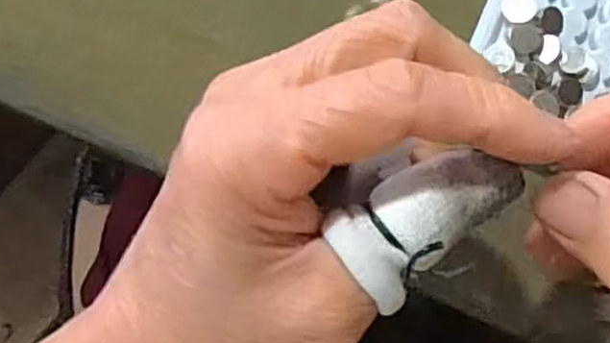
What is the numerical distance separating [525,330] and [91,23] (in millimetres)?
206

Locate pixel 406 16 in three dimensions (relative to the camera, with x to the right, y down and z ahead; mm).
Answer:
(26, -39, 172)

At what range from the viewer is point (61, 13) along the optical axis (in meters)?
0.277

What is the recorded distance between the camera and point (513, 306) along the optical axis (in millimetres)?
275

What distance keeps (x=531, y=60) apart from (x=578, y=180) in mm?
102

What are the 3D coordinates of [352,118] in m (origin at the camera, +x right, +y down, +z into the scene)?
(0.010, -0.011, 0.147)

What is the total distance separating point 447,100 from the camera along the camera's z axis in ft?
0.486

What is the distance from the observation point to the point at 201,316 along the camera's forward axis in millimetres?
161

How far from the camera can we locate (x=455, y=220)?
0.170 metres

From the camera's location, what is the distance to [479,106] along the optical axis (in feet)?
0.493

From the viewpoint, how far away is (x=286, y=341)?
0.164 meters

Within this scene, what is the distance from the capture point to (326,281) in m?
0.164

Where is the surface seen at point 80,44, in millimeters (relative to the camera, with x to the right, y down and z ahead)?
(-88, -50, 275)

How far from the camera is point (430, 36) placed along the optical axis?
0.173 m
